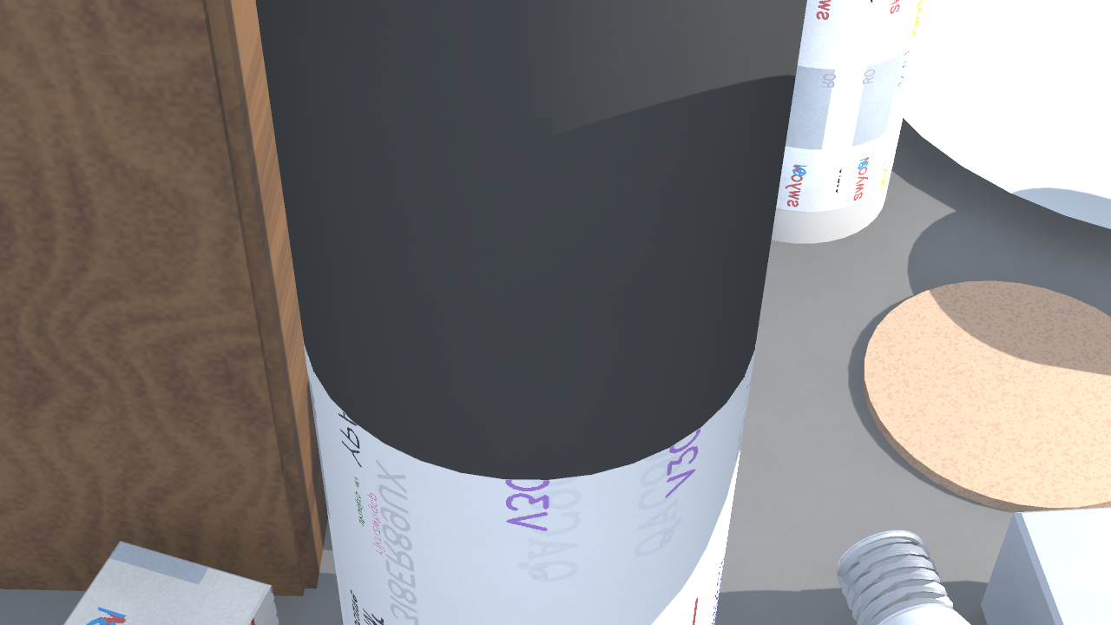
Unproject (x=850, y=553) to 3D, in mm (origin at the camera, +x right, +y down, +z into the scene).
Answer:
(79, 65, 409)

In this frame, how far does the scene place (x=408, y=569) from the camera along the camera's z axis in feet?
0.960

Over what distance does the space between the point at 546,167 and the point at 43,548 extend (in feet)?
0.855

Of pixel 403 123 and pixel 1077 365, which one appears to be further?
pixel 1077 365

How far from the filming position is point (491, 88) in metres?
0.210

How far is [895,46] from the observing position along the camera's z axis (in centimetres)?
49.5

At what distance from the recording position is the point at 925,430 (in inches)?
18.74

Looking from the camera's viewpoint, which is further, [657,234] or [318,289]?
[318,289]

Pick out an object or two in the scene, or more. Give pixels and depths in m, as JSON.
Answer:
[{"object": "coaster", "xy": [997, 393], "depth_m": 0.488}]

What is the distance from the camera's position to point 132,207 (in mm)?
334

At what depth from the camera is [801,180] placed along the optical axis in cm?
52.5

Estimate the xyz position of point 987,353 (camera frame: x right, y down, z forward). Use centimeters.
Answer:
(14.2, 1.4, 50.1)

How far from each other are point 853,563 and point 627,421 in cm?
16.9

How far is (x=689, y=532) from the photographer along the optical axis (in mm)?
295

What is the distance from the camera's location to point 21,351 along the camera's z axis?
36.6 cm

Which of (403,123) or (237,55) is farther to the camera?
(237,55)

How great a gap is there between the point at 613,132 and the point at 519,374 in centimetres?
5.0

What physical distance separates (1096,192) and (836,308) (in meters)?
0.111
